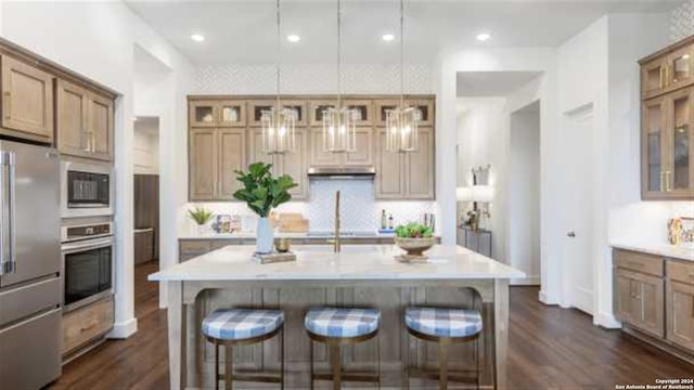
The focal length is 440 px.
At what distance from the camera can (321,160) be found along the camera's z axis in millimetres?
5805

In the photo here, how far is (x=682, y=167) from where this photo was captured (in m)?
3.87

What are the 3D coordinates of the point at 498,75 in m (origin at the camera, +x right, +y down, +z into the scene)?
(1.93, -1.53, 5.57)

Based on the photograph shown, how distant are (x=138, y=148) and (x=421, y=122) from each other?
19.3ft

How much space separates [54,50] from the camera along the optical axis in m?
3.28

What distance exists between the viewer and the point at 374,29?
16.0ft

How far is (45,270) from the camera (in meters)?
3.07

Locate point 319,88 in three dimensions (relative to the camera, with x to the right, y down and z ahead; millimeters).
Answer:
(-386, -1490, 6086)

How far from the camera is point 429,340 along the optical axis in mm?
2457

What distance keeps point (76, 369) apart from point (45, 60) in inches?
94.1

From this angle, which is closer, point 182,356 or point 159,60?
point 182,356

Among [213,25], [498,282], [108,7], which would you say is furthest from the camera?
[213,25]

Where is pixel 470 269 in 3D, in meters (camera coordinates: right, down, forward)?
(0.76, 0.46, 2.70)

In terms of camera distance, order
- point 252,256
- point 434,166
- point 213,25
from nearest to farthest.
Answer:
point 252,256 < point 213,25 < point 434,166

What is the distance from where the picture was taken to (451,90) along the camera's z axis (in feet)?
17.7

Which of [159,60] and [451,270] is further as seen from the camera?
[159,60]

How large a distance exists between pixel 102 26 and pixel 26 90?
1.17 metres

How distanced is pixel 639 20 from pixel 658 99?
966mm

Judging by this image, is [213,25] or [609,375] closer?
[609,375]

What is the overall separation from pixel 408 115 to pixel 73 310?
3.12 meters

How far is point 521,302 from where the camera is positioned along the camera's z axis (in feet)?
18.5

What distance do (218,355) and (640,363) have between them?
332 centimetres

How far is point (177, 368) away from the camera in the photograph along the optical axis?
2.65 m
